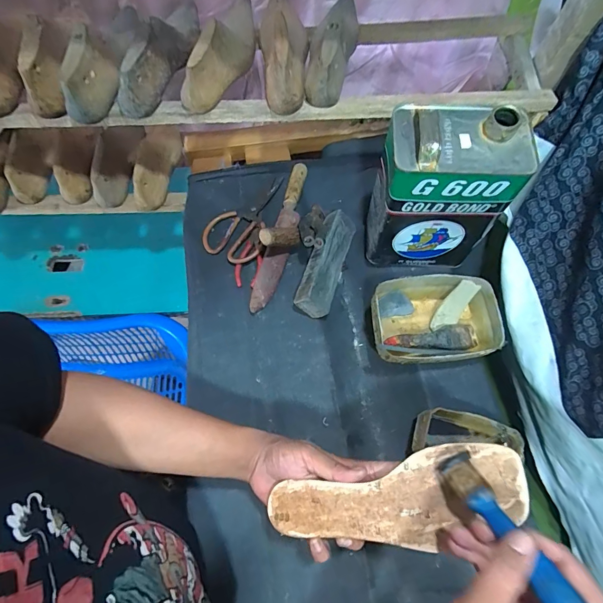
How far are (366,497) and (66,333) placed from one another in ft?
2.65

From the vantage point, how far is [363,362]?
63.3 cm

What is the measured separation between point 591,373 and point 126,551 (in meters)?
0.64

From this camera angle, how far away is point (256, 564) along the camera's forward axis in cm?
49.0

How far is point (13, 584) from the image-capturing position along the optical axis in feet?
0.62

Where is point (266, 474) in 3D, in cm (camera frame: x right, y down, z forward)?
(-3.8, 18.8, 40.7)

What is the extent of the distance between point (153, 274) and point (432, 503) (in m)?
0.86

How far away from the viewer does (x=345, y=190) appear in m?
0.73

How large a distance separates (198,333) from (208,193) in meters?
0.28

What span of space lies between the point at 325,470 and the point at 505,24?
76.1 cm

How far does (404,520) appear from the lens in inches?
13.69

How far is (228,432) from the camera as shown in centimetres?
42.1

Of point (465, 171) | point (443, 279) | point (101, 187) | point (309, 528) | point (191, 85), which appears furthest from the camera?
point (101, 187)

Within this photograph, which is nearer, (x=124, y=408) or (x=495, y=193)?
(x=124, y=408)

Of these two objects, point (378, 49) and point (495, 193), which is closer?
point (495, 193)

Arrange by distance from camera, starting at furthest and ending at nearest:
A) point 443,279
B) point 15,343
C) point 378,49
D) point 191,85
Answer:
point 378,49
point 443,279
point 191,85
point 15,343

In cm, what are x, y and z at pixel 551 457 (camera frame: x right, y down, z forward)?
(48.7, 30.5, 73.0)

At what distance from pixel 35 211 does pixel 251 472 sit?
67.0 centimetres

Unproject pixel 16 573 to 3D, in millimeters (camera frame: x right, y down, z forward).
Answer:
(-147, 140, 193)

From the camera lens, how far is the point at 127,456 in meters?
0.39

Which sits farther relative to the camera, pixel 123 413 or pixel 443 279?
pixel 443 279

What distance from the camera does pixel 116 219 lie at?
1.00m

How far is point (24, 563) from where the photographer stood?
0.20 meters
